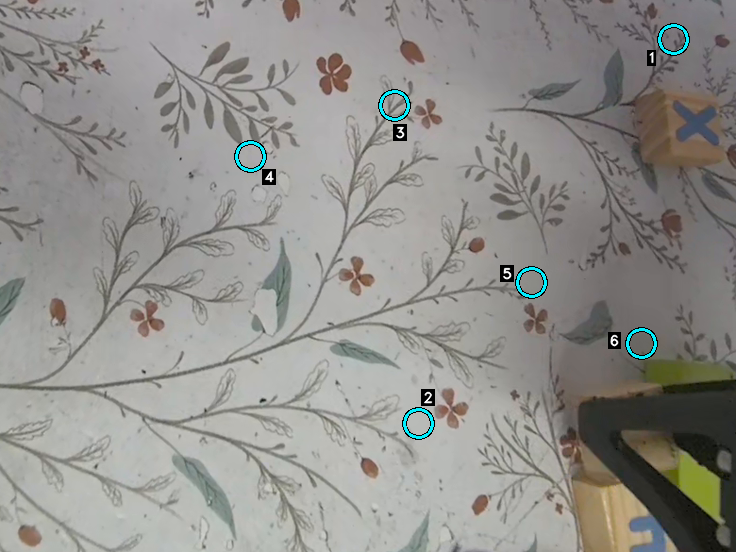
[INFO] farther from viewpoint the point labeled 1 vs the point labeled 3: point labeled 1
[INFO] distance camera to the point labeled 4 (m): 0.25
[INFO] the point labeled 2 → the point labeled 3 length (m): 0.12
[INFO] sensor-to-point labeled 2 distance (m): 0.28
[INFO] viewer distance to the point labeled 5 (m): 0.31
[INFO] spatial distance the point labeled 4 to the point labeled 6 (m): 0.19
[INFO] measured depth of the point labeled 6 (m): 0.34
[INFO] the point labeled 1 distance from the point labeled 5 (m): 0.15
